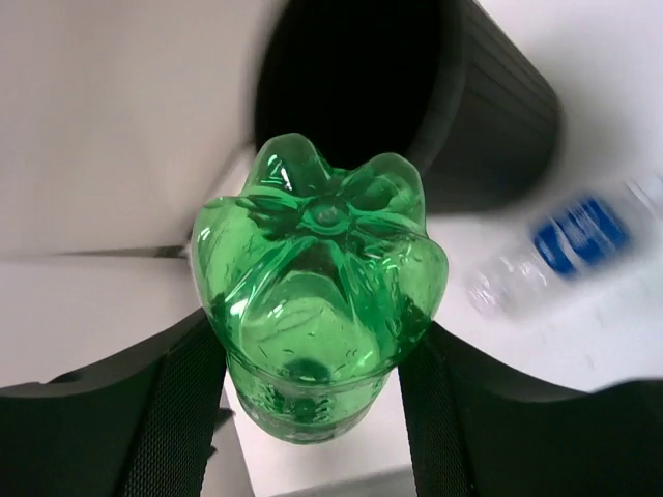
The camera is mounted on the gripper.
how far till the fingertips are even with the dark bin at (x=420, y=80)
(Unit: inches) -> 14.0 in
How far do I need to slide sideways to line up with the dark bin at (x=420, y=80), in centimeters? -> 10.3 cm to the right
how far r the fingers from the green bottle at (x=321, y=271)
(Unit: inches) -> 2.6 in
